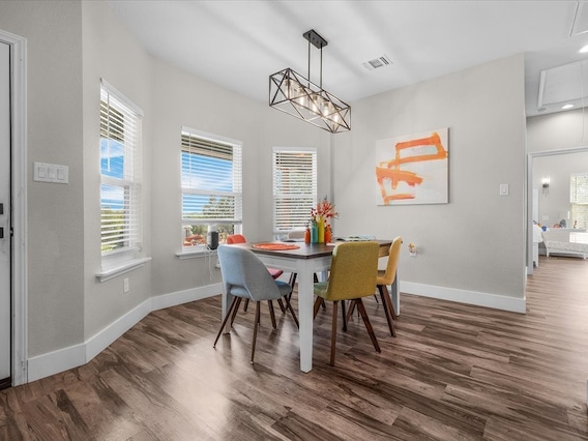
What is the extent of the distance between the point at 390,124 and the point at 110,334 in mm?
4137

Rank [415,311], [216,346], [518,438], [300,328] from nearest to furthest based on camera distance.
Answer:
[518,438]
[300,328]
[216,346]
[415,311]

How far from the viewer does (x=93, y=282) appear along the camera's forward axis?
2324mm

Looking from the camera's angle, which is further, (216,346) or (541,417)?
(216,346)

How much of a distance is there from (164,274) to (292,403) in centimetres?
239

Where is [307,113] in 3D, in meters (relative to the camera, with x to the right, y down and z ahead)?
(0.23, -1.71, 4.69)

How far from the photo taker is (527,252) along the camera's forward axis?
488 centimetres

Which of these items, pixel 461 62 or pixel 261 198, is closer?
pixel 461 62

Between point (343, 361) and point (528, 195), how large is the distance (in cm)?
408

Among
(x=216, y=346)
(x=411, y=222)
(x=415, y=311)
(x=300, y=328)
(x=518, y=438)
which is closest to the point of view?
(x=518, y=438)

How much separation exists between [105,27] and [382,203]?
11.9 feet

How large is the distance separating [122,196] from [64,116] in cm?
94

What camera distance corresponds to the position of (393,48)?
3.15 metres

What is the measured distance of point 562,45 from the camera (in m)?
3.01

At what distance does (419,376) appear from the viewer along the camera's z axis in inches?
75.7

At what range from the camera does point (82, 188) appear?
2198 mm

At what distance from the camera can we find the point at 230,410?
1.62m

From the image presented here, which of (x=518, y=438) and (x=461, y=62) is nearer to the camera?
(x=518, y=438)

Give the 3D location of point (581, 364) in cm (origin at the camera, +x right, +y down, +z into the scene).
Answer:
(203, 102, 203)

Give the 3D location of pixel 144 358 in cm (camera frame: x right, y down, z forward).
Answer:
(-112, 104, 224)

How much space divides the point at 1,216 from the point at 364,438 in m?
2.45

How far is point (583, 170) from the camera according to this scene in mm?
7482

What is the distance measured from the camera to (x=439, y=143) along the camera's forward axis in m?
3.79
